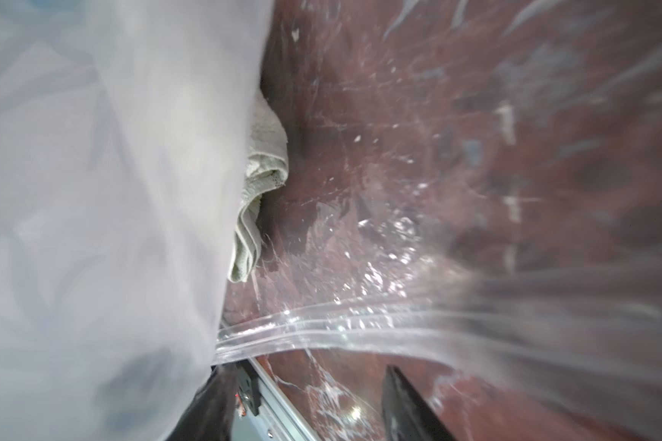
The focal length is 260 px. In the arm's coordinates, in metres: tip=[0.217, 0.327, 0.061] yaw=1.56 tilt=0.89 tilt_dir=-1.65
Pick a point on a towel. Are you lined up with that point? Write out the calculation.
Towel: pixel (267, 169)
Spot straight below the gripper: (399, 308)
Offset right in the image ≈ -0.091 m
Offset up in the image ≈ 0.052 m
Image right, in the arm's axes = (cos(yaw), sin(yaw)) = (cos(1.56), sin(1.56)) = (0.011, 1.000)
Image up, in the arm's axes = (-sin(yaw), cos(yaw)) = (-1.000, 0.011)
Move = offset right × image right + offset up × image up = -0.091 × (0.011, 1.000) + 0.052 × (-1.000, 0.011) = (-0.053, -0.090) m
Target = tip + move = (0.217, 0.327) + (-0.053, -0.090) = (0.164, 0.237) m
Length of the move = √((-0.053)² + (-0.090)²) = 0.104 m
Lined up (within 0.02 m)? 0.104 ≥ 0.02, so no
